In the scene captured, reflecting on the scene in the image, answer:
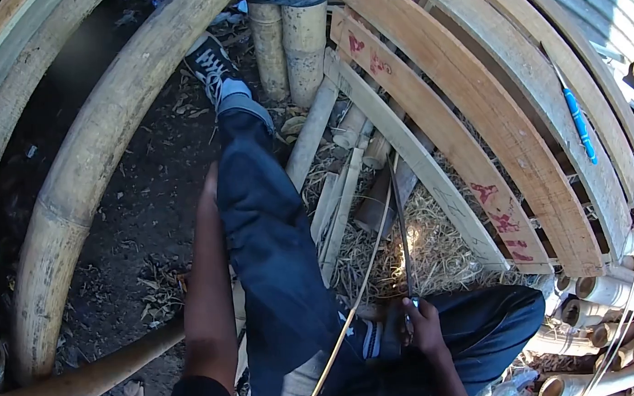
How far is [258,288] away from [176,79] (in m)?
0.71

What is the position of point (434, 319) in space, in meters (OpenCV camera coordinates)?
(0.219, 0.230, 0.456)

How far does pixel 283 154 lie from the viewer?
0.68 m

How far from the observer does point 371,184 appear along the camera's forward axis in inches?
24.97

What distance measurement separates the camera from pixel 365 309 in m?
0.57

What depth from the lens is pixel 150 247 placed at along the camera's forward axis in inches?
22.96

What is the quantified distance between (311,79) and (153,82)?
415mm

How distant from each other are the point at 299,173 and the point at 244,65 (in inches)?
17.23

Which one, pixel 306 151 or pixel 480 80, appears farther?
pixel 306 151

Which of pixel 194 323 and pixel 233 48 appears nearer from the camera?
pixel 194 323

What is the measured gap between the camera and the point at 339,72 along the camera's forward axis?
549mm

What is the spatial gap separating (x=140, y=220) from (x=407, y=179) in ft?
2.06

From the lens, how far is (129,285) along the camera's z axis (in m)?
0.55

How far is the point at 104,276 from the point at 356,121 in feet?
2.44

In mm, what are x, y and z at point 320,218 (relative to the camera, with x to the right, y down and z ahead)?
(7, 46, 623)

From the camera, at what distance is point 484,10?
250mm

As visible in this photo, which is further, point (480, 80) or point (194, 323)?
point (194, 323)

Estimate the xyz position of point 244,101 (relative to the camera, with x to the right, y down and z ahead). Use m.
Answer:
(-0.160, -0.210, 0.577)

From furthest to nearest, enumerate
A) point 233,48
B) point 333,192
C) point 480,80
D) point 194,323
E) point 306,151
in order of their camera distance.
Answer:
point 233,48, point 333,192, point 306,151, point 194,323, point 480,80

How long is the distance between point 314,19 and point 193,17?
0.814 feet

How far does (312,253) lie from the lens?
397mm

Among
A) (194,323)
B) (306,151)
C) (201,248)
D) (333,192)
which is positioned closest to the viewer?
(194,323)

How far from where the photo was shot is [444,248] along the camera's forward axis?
1.821ft
